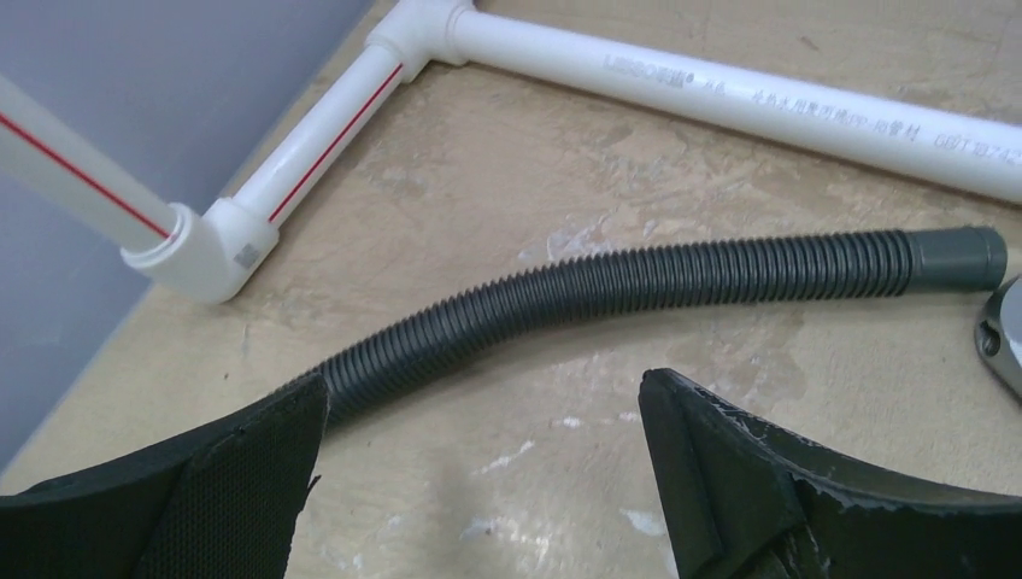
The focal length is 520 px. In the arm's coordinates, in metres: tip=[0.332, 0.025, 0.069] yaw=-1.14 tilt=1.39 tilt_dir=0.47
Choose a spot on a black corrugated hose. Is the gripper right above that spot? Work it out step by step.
Black corrugated hose: pixel (867, 264)
Where the gripper would land: (527, 437)
Gap right in the image ≈ 0.126 m
Gap up in the image ≈ 0.047 m
Image right, in the arm's axes = (cos(yaw), sin(yaw)) = (cos(-1.14), sin(-1.14)) = (0.418, -0.909)
Image up, in the arm's axes = (-sin(yaw), cos(yaw)) = (0.909, 0.418)
Move = gap right × image right + gap up × image up = 0.126 × (0.418, -0.909) + 0.047 × (0.909, 0.418) = (0.095, -0.095) m
Target = tip + move = (0.332, 0.025) + (0.095, -0.095) = (0.427, -0.070) m
Distance to move = √(0.095² + (-0.095)²) = 0.134 m
Lined up (within 0.02 m)? 0.134 ≥ 0.02, so no
